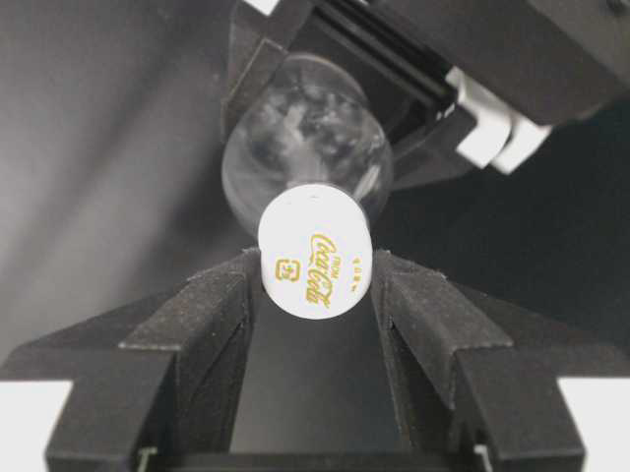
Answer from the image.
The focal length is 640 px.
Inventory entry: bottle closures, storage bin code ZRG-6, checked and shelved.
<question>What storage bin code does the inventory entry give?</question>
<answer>The storage bin code is ZRG-6.</answer>
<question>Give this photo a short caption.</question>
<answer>White cap with Coca-Cola lettering</answer>
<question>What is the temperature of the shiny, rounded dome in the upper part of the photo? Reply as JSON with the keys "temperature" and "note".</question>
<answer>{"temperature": null, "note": "The temperature can't be told from the photo."}</answer>
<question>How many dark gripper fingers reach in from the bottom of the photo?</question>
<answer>Two dark gripper fingers reach in from the bottom.</answer>
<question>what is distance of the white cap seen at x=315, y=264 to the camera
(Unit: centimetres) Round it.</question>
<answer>16 cm</answer>
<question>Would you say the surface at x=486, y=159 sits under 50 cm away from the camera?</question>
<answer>yep</answer>
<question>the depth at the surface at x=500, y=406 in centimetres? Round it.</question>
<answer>8 cm</answer>
